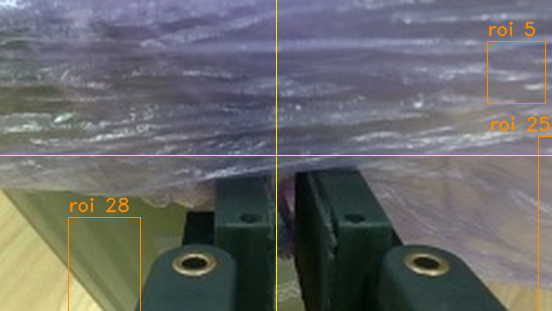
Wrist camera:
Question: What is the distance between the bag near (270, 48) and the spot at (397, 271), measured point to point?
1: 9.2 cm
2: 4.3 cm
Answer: 2

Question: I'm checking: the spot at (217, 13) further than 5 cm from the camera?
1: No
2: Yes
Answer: 2

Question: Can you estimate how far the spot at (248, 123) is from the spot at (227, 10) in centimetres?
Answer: 2.0 cm

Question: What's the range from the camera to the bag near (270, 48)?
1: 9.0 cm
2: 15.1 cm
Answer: 1

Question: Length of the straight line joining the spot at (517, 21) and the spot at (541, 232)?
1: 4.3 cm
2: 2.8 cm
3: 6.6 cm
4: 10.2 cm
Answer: 1

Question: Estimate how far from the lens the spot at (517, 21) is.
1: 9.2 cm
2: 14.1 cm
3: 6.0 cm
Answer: 1

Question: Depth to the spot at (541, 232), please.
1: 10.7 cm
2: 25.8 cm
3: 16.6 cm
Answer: 1

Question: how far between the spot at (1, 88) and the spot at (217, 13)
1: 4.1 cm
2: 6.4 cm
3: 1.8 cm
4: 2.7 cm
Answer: 1

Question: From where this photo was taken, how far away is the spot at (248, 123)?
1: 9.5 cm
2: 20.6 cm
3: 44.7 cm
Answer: 1

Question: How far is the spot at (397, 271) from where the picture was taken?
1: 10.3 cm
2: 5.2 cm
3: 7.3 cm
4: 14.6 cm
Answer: 3

